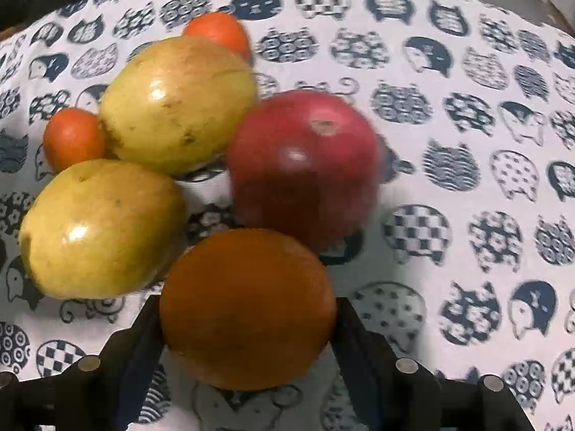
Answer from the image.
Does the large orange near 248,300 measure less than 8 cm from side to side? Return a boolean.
true
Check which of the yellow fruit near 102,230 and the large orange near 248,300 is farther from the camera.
yellow fruit
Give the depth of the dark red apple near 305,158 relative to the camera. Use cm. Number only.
10.9
